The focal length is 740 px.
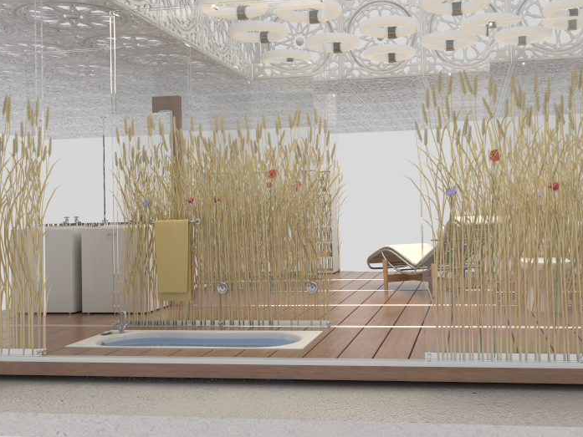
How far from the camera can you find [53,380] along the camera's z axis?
198 inches

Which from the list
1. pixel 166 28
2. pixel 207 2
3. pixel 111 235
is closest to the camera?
pixel 166 28

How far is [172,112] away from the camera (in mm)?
6074

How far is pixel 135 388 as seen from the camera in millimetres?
4711

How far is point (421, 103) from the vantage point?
4.37 m

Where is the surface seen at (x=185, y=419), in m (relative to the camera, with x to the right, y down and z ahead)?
(-0.56, 1.06, 4.03)

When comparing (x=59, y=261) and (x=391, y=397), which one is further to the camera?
(x=59, y=261)

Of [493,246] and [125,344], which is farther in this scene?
[125,344]

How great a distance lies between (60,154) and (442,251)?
4718 millimetres

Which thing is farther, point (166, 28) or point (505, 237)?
point (166, 28)

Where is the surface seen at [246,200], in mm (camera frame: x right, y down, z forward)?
(-357, -141, 5937)

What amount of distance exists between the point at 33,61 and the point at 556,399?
3871 mm

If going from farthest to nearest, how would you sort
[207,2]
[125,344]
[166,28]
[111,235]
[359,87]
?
[359,87] → [207,2] → [111,235] → [166,28] → [125,344]

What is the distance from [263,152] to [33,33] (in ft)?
6.18

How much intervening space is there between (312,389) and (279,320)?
142 cm

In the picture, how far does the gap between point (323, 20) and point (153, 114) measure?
1.58 m

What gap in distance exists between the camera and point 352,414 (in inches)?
155

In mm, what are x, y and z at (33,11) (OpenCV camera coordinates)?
(-1706, -1373, 4960)

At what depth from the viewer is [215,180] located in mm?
5996

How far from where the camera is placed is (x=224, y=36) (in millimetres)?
5958

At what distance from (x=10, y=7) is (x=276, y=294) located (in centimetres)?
281

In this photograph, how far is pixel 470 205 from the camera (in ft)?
14.1

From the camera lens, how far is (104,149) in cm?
757
